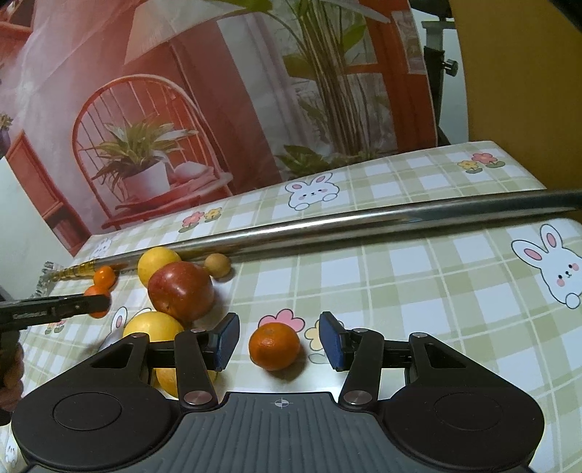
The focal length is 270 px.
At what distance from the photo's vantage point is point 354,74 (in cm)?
43.5

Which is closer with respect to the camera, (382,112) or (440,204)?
(440,204)

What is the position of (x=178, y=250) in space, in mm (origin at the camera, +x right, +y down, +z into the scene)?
(-122, -6, 317)

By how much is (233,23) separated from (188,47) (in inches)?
4.04

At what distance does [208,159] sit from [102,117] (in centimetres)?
30.3

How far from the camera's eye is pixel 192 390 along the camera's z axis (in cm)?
5.9

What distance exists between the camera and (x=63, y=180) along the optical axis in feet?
1.98

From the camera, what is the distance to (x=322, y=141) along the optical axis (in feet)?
1.80

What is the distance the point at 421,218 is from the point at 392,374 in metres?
0.15

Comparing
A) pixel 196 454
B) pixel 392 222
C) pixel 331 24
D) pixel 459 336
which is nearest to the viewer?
pixel 196 454

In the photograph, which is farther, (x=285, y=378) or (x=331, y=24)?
(x=331, y=24)

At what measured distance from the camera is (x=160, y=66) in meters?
0.43

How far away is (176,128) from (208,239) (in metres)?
0.38

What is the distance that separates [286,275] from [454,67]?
0.77 meters

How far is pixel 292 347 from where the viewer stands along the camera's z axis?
170 mm

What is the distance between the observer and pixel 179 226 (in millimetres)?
428

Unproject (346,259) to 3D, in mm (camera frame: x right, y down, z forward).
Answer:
(63, 4, 249)

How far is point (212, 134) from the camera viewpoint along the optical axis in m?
0.55

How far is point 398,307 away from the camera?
0.19 meters

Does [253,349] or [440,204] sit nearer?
[253,349]

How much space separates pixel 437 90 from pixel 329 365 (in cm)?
82.9

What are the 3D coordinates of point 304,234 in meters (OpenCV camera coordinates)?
(0.025, -0.020, 0.264)

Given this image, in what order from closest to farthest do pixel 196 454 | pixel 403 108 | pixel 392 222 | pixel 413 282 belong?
pixel 196 454, pixel 413 282, pixel 392 222, pixel 403 108
